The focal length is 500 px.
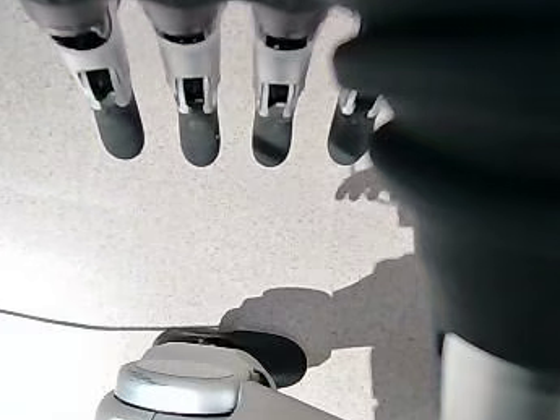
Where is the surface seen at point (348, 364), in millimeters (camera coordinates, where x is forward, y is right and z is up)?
(691, 96, -217)

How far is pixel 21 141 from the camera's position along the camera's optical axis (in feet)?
2.066

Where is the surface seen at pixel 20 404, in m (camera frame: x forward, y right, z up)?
(0.561, -0.322, -0.239)

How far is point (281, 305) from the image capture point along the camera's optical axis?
689 mm

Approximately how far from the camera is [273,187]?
2.383 feet

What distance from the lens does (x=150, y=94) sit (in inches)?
27.85

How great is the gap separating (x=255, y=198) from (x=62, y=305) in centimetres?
29.9

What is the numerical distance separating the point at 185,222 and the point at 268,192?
0.128 m

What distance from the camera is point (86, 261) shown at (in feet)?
2.025

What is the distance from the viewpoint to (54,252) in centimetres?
61.0

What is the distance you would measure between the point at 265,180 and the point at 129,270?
0.231 meters

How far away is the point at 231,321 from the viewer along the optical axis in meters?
0.664

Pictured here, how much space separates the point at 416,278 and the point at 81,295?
0.471 metres

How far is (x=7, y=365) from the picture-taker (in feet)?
1.860

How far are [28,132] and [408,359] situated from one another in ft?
1.961

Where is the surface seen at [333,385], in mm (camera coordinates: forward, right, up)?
(679, 75, -245)

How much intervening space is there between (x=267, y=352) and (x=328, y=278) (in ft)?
0.466

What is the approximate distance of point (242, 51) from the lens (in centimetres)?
76.2
